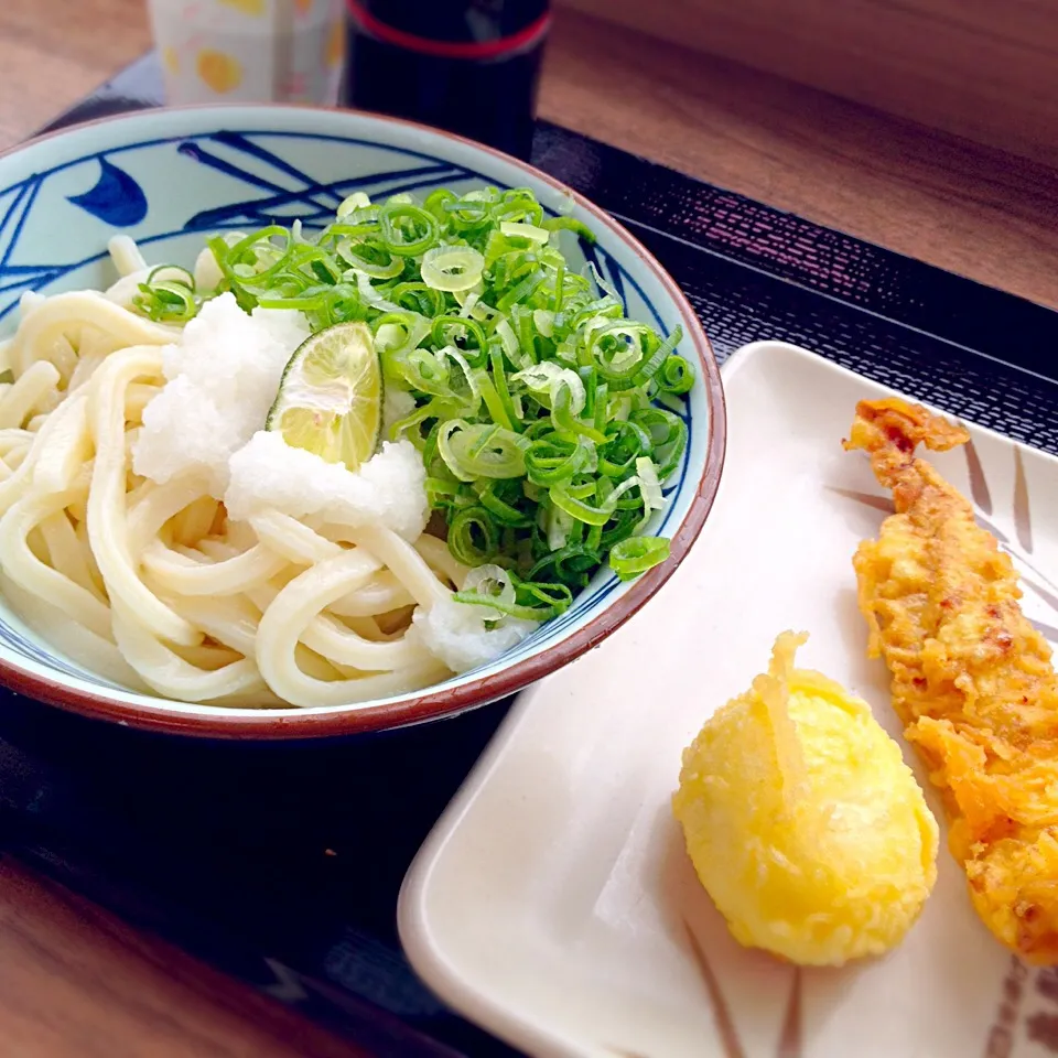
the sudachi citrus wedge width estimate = 2.2 centimetres.
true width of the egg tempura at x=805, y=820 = 4.9 centimetres.
